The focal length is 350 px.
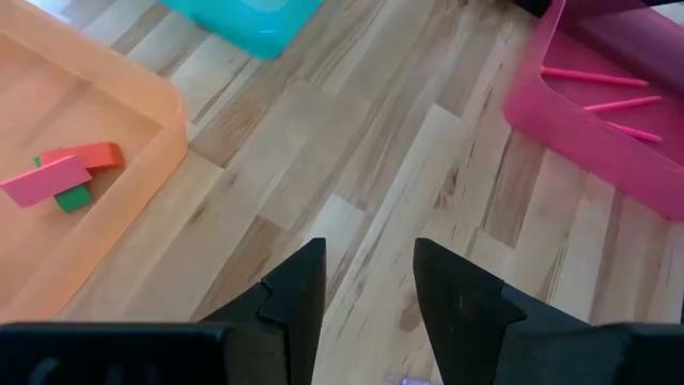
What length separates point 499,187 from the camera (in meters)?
0.341

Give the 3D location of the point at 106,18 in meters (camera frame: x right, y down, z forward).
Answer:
(-0.218, -0.162, 0.313)

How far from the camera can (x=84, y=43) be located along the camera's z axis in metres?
0.241

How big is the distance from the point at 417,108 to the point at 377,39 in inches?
3.54

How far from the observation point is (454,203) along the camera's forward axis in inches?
12.83

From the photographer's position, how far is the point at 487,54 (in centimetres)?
39.4

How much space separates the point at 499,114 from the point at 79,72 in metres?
0.399

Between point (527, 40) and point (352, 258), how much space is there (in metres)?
0.344

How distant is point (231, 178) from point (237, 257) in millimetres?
67

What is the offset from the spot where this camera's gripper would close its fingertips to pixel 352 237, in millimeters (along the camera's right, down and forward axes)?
(-4, 17, 187)

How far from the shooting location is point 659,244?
0.357m

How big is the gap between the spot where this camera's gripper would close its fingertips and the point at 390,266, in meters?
0.192

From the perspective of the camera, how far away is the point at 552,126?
33.9cm

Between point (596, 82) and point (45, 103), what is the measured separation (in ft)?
1.863

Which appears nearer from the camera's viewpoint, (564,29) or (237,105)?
(237,105)

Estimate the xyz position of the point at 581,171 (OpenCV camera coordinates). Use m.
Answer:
(0.254, -0.026, 0.367)

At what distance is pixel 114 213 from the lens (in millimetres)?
230

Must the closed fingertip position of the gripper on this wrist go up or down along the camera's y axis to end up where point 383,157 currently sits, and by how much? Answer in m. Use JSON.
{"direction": "up", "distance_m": 0.055}

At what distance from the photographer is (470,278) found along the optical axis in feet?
0.256

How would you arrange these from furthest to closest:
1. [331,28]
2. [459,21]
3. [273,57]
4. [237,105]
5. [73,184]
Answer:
1. [459,21]
2. [331,28]
3. [273,57]
4. [237,105]
5. [73,184]

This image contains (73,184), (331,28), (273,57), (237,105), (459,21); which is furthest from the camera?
(459,21)

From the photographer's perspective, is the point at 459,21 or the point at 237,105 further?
the point at 459,21

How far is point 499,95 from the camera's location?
378mm

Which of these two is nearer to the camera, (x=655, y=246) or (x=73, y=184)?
(x=73, y=184)

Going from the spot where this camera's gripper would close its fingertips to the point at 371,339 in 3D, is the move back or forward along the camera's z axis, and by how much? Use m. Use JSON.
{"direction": "forward", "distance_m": 0.164}

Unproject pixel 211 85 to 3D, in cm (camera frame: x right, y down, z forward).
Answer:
(-12.2, -10.1, 31.4)

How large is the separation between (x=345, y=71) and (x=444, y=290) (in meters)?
0.305
